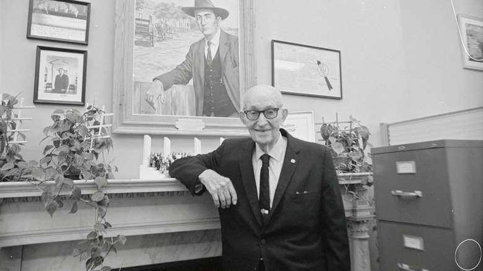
Q: Which one is more distant from the lens: the small framed portrait photo @ <60, 76> or point <422, 193>?
A: the small framed portrait photo @ <60, 76>
Q: Point <82, 31> or point <280, 155>, which one's closer?
A: point <280, 155>
Q: Range to the suit lapel @ <285, 170>? I need it in m.
A: 1.44 m
Q: depth from camera for the eyeglasses
I need it in m.
A: 1.44 m
Q: Give me the direct distance from the suit lapel @ <285, 170> to the eyeglasses @ <265, 113>. I need it in m.
A: 0.23 m
Q: Is point <401, 183> less than 1 m from the camera?
A: no
